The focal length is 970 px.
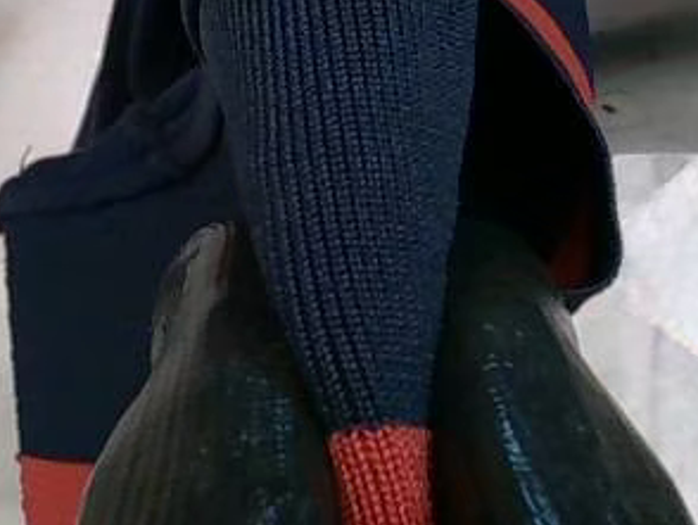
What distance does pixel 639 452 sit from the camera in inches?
2.51

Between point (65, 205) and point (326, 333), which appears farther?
point (65, 205)

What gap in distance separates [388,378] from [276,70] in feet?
0.08

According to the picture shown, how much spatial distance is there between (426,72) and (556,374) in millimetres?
24

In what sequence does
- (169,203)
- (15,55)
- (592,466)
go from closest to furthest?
(592,466) < (169,203) < (15,55)

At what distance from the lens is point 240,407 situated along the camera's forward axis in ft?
0.20

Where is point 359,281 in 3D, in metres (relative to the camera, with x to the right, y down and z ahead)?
(0.001, 0.001, 0.066)

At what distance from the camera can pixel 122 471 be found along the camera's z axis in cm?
6.1

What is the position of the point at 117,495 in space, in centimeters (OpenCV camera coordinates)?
(-1.5, 1.5, 6.0)

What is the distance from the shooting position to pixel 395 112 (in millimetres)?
69

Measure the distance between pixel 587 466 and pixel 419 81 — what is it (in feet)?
0.10

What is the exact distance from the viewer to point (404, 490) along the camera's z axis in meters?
0.06

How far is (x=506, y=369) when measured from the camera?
0.07 meters

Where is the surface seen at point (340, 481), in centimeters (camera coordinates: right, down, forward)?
(-0.1, 1.4, 6.2)

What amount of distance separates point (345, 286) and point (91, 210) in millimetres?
88

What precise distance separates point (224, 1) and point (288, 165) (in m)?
0.02

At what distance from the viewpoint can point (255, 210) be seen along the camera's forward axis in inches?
2.80

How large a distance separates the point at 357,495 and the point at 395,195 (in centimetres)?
2.0

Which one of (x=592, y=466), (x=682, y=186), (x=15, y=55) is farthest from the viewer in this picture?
(x=682, y=186)

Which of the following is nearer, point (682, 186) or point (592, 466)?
point (592, 466)

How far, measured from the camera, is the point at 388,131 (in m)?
0.07

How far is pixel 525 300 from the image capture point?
0.07 meters

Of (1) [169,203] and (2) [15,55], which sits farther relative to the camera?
(2) [15,55]
